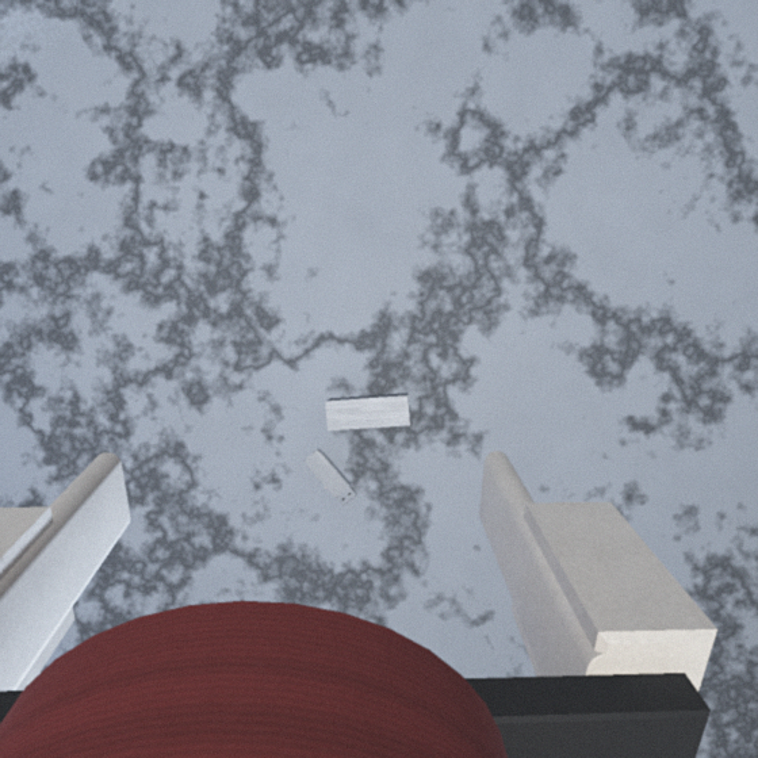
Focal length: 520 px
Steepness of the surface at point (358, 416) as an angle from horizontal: 0 deg
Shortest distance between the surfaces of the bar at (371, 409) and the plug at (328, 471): 20 mm
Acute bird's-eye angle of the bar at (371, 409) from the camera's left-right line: 4 deg
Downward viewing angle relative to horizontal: 85 deg
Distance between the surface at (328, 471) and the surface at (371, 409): 63 mm
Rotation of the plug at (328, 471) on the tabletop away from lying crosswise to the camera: 49 deg
